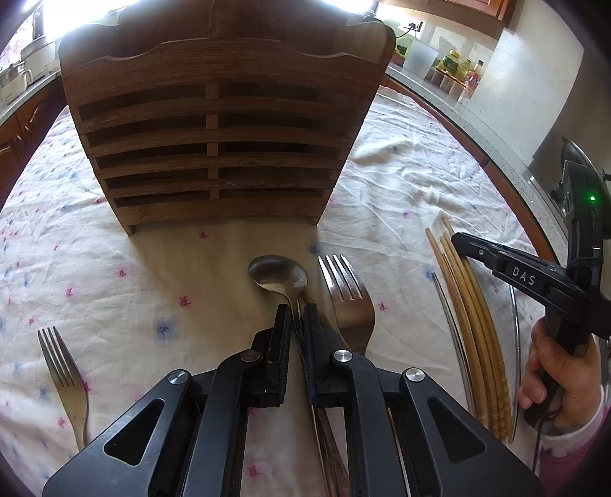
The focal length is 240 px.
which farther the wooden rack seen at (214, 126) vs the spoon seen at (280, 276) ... The spoon
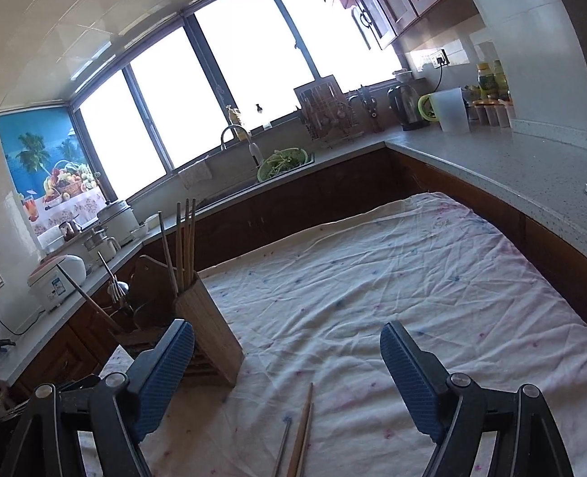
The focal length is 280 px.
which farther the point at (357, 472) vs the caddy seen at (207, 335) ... The caddy seen at (207, 335)
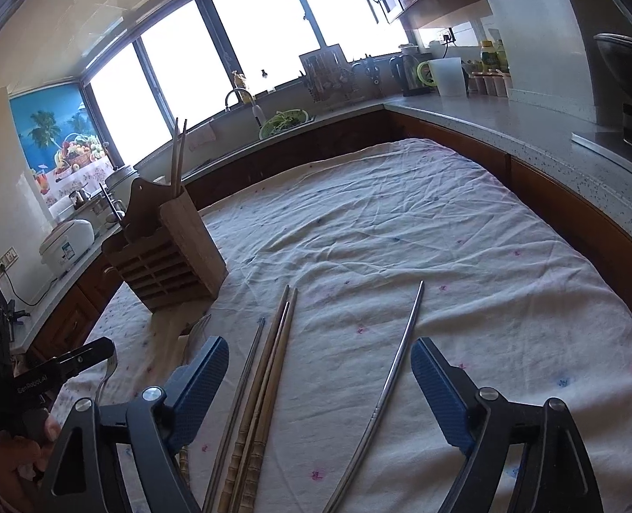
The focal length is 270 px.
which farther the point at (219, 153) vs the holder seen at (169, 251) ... The point at (219, 153)
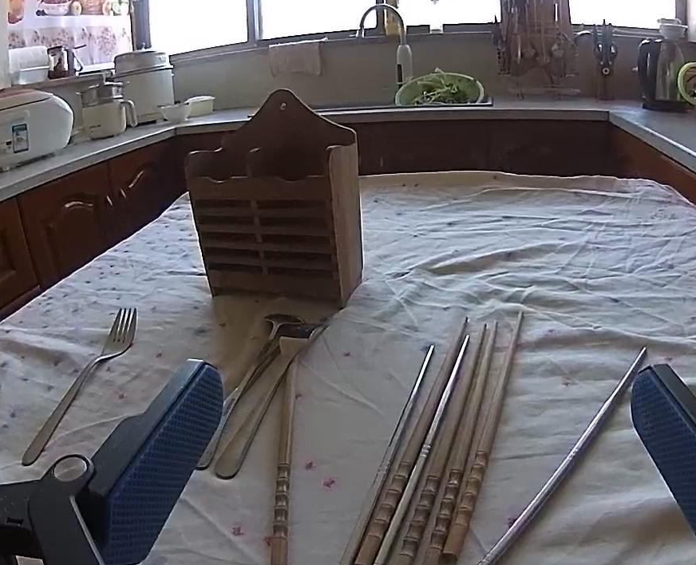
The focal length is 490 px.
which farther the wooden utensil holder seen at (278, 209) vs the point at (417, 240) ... The point at (417, 240)
